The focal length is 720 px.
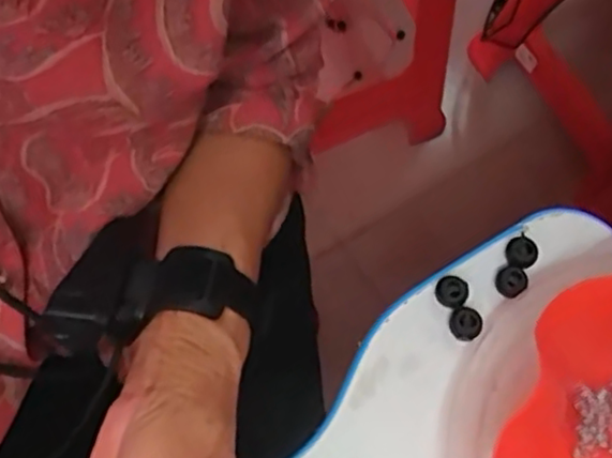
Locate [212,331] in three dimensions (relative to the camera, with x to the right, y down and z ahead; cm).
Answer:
(-4.3, 4.8, 33.5)

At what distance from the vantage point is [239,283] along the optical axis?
1.173ft

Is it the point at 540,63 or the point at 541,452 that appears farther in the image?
the point at 540,63

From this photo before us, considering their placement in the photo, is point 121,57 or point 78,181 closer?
point 121,57

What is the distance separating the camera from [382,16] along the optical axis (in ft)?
4.105

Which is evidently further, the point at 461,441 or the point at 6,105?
the point at 461,441

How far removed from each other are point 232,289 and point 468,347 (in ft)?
0.439

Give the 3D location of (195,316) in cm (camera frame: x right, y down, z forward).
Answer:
(-5.2, 4.1, 33.6)

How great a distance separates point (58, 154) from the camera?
0.349m

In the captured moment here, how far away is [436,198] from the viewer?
1.276m

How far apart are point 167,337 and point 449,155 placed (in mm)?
1000

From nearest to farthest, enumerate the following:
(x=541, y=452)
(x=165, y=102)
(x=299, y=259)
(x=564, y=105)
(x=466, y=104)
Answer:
1. (x=165, y=102)
2. (x=541, y=452)
3. (x=299, y=259)
4. (x=564, y=105)
5. (x=466, y=104)

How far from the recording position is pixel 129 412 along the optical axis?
12.48 inches

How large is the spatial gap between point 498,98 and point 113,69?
102.2cm

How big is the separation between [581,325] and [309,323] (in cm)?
25.4

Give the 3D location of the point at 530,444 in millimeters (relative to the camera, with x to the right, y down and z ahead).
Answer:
(105, 101, 335)

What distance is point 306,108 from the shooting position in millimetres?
401

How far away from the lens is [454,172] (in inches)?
49.64

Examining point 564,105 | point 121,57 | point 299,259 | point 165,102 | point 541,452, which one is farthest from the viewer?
point 564,105

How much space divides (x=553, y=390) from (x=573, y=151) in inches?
32.51

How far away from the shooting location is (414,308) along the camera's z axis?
40.1 centimetres

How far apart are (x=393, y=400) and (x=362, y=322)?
703 mm

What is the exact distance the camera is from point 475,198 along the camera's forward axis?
1.233 meters
